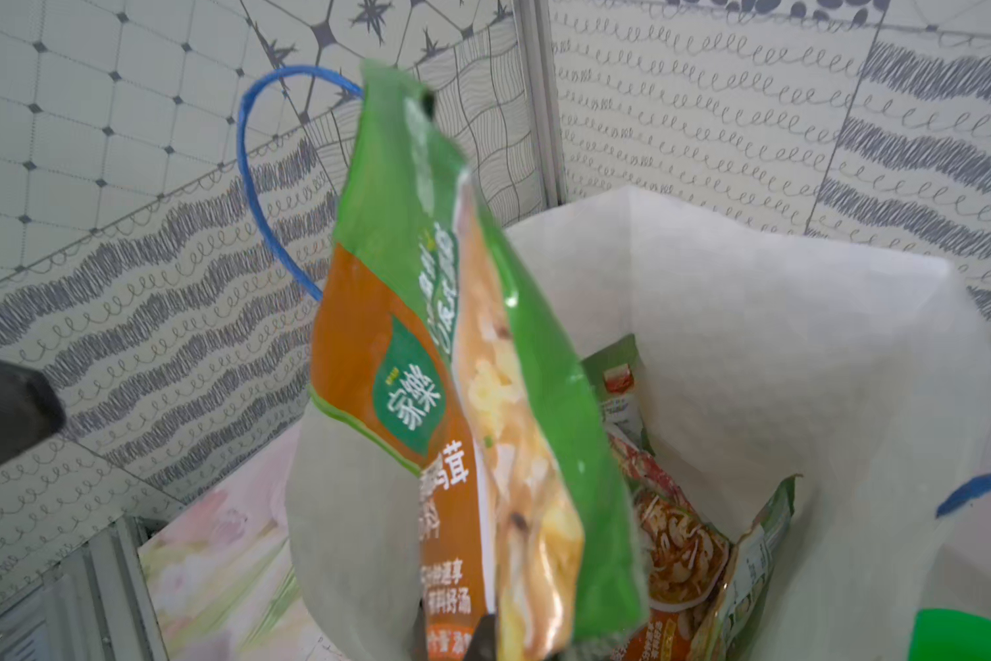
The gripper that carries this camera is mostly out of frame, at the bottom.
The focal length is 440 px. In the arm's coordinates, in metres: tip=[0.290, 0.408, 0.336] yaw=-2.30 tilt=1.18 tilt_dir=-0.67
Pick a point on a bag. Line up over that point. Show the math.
Bag: pixel (820, 359)
Spot straight below the gripper: (530, 633)
Offset right in the picture ≈ 0.154 m
Offset up in the picture ≈ 0.151 m
Picture right, in the arm's axes = (cos(yaw), sin(yaw)) = (cos(-2.30), sin(-2.30)) = (-0.666, -0.746)
Picture up, in the arm's axes = (-sin(yaw), cos(yaw)) = (0.746, -0.666)
Move = offset right × picture right + offset up × picture up = 0.154 × (-0.666, -0.746) + 0.151 × (0.746, -0.666) = (0.010, -0.215) m
New position = tip + move = (0.290, 0.408) + (0.010, -0.215) = (0.300, 0.193) m
Length of the move = √(0.010² + (-0.215)²) = 0.215 m
Lined up already (within 0.02 m)? 0.215 ≥ 0.02, so no
